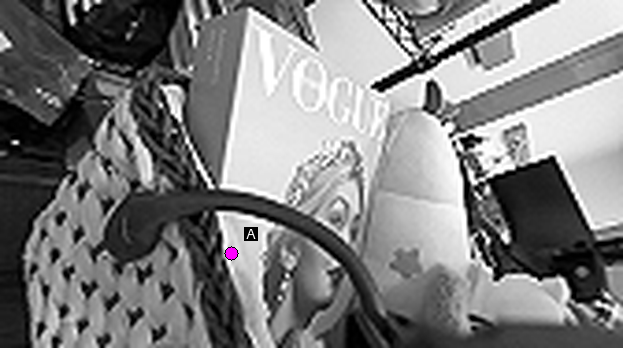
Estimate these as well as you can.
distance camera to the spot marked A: 16.7 centimetres
